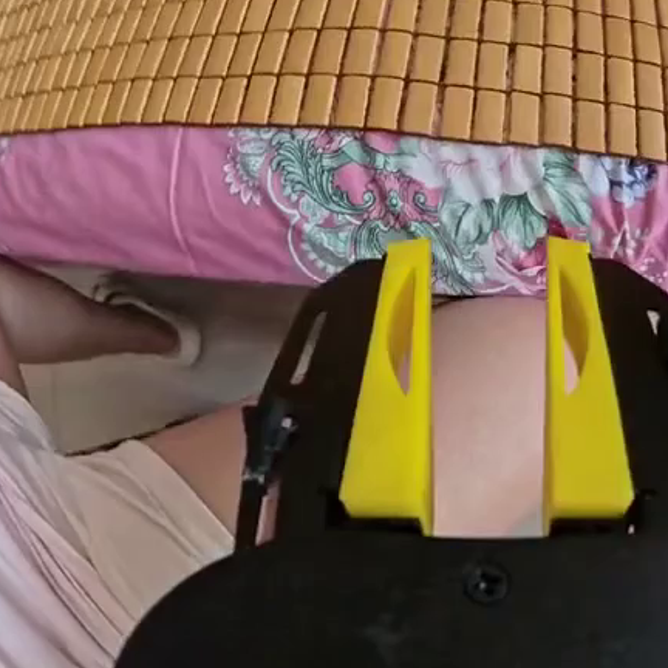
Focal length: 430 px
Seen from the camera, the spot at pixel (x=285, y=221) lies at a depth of 0.28 m.
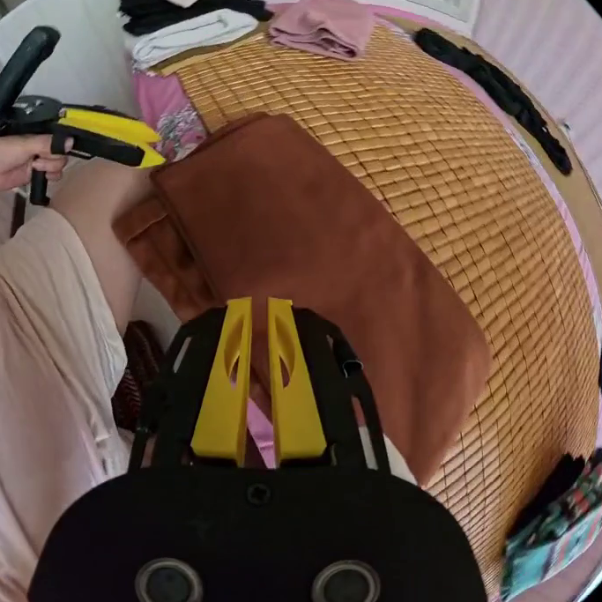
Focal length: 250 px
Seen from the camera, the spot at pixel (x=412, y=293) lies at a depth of 0.27 m.
